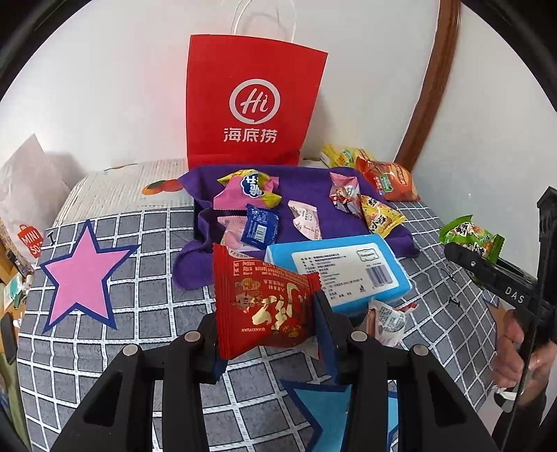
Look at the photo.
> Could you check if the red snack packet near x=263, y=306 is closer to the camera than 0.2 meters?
Yes.
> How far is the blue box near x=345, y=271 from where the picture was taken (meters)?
0.205 meters.
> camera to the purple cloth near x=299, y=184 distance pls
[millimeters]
395 millimeters.
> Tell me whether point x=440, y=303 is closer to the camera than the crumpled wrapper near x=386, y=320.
No.
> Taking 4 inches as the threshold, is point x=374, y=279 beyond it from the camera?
Yes.
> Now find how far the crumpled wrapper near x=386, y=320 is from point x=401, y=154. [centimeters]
68.0 centimeters.
